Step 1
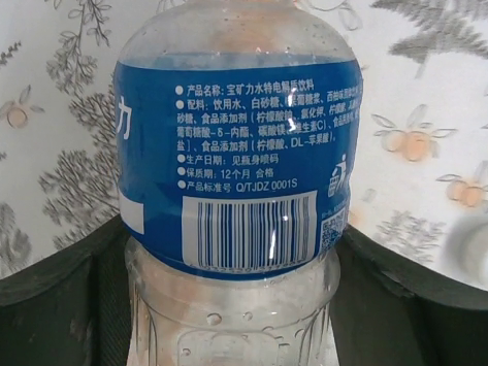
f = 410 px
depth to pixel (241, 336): 3.9 in
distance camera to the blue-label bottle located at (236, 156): 3.2 in
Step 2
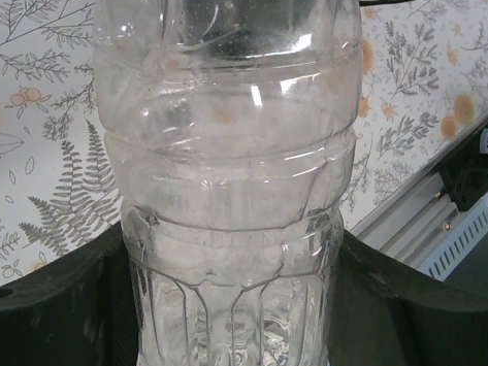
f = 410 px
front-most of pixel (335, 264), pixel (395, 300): pixel (395, 300)
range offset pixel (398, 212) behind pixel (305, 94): 14.3 in
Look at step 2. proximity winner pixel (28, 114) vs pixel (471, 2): pixel (28, 114)
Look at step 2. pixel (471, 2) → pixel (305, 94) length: 22.3 in
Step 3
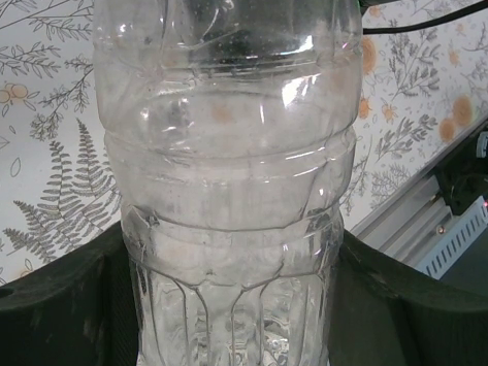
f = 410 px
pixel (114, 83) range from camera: 3.6 in
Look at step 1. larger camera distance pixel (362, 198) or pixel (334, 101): pixel (362, 198)
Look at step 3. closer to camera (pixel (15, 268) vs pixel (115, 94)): pixel (115, 94)
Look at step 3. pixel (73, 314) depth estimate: 3.2 in
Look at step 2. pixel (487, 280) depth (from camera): 20.8 in
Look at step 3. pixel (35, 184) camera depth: 10.3 in
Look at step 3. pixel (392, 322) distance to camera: 2.8 in
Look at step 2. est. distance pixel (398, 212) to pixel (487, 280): 7.2 in
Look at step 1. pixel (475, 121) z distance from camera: 6.9 in
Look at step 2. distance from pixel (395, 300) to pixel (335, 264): 1.6 in
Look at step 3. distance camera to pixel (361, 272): 3.5 in
